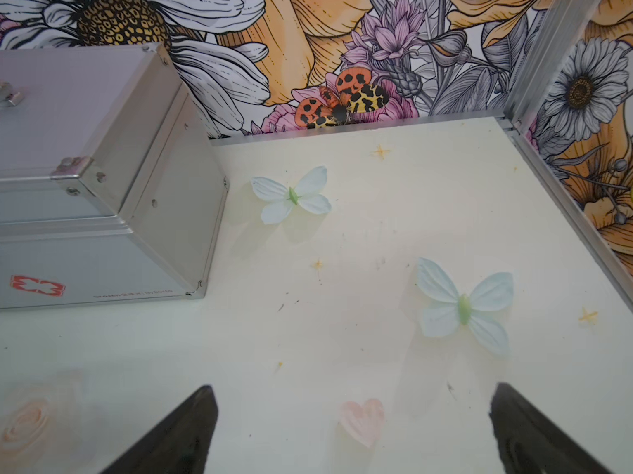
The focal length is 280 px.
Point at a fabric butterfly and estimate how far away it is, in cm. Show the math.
Position in the image: (359, 96)
Edges: (295, 117), (375, 84)
Size in pixels = sqrt((375 - 295)^2 + (117 - 84)^2) = 87 px
Actual size: about 13.6 cm
Depth = focal length * actual size / size in pixels = 280 * 13.6 / 87 = 43.8 cm
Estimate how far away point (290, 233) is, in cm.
33.4
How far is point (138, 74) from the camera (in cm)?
21.5
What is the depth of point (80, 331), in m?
0.271
